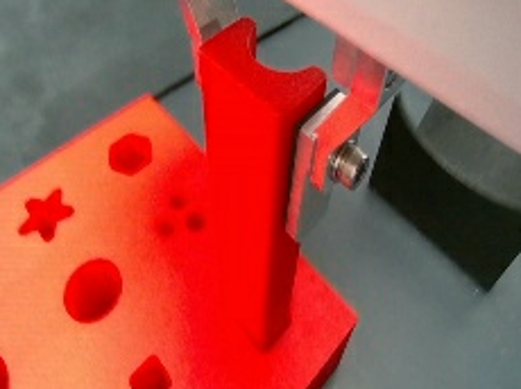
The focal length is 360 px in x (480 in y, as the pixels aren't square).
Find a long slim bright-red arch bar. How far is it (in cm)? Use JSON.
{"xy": [254, 111], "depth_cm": 11.4}
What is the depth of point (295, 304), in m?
0.216
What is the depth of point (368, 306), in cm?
27.2
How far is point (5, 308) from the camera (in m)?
0.215
